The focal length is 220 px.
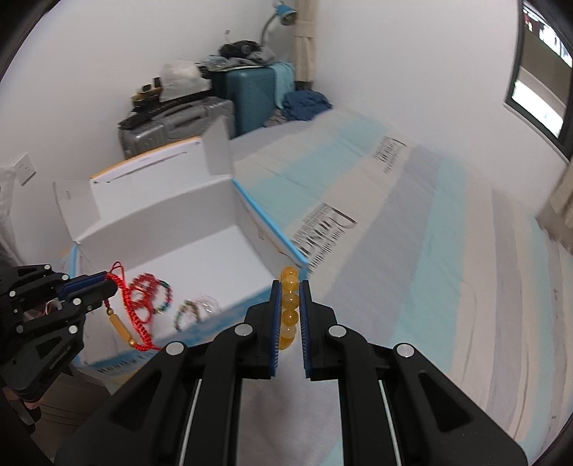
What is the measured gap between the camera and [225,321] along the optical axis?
0.236 m

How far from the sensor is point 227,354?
0.208 ft

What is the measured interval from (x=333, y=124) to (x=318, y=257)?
719 millimetres

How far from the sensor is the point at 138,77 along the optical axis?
1.794 ft

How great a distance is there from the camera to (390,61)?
2.333 feet

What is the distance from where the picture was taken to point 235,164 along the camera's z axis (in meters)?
0.649

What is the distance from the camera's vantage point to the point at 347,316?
0.350m

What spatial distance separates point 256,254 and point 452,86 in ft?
3.454

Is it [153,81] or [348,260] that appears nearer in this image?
[348,260]

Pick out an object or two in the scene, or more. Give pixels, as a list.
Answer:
- yellow bead bracelet [289, 305]
- red cord [138, 323]

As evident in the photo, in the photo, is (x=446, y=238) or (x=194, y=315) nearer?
(x=194, y=315)

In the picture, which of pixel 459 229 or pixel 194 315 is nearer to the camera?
pixel 194 315

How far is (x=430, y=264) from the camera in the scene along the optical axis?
45.0 cm

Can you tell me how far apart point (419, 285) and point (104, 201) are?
31.03 inches

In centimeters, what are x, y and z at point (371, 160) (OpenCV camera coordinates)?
(29.0, -26.9, 74.5)

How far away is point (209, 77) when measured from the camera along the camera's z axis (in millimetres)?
692

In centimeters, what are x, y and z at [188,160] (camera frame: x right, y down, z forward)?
(-28.0, -19.7, 52.8)

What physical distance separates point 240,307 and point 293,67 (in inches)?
43.17
